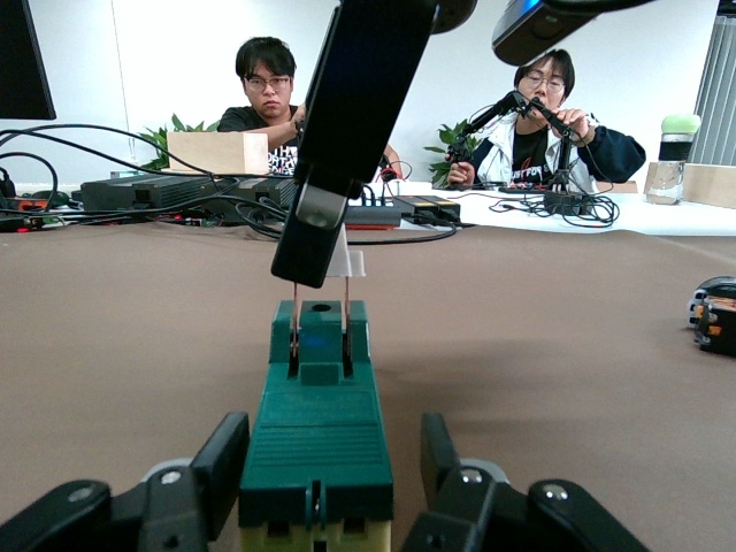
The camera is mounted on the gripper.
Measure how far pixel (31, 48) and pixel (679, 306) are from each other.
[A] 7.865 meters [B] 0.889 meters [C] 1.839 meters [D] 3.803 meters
[B]
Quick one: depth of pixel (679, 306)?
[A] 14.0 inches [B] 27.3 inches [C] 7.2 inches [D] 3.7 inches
[A]
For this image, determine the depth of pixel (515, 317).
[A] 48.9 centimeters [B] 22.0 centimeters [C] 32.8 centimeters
[C]
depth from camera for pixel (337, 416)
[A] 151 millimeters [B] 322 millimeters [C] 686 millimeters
[A]
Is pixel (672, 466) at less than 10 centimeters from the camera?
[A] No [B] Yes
[A]
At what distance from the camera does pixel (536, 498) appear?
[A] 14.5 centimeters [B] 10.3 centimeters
[B]
